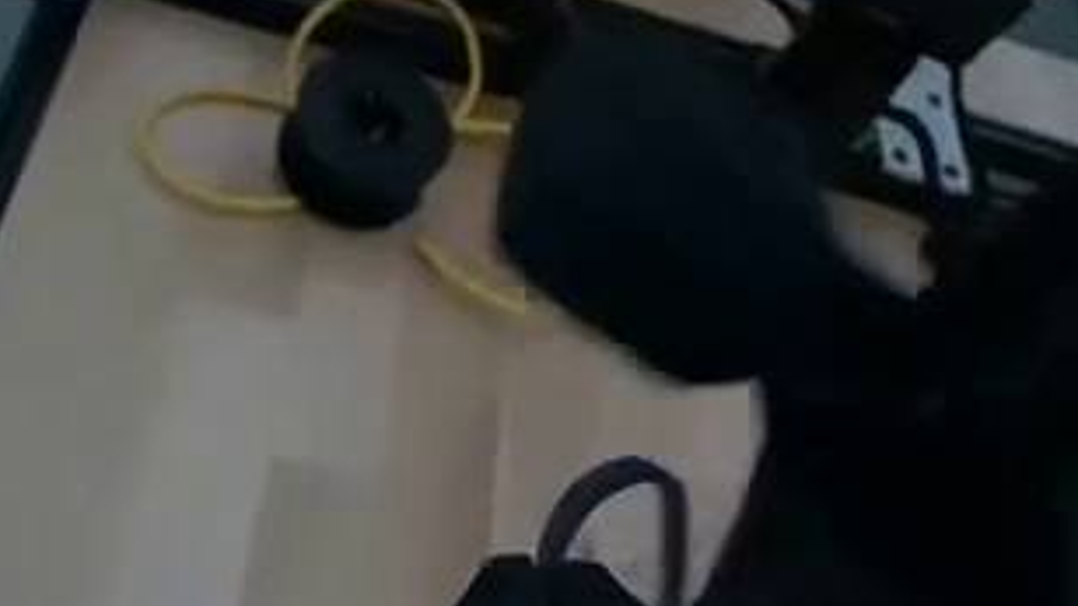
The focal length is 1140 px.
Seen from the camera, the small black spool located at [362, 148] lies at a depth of four hundred sixty millimetres.
